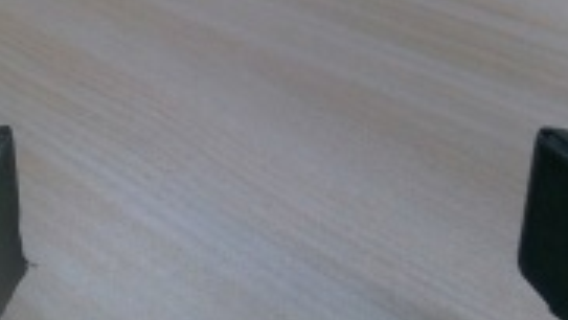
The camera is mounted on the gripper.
I'd like to know the distance between point (x=196, y=130) and point (x=1, y=261). Give it in m. Round it. Answer: 0.08
Tell me how far into the scene point (x=331, y=302) sits, measured from the camera. Give it in m. Round it. Answer: 0.14
What depth does the camera see point (x=287, y=45) at (m)? Round it. Answer: 0.17
Point (x=437, y=208) — depth (m)? Round it. Answer: 0.15
Could you check if point (x=1, y=261) is closer to the camera than 0.04 meters? Write 1 for yes and 0 for no. Answer: 0
So how far away from us is point (x=20, y=64) in this picture (m)? Round it. Answer: 0.17
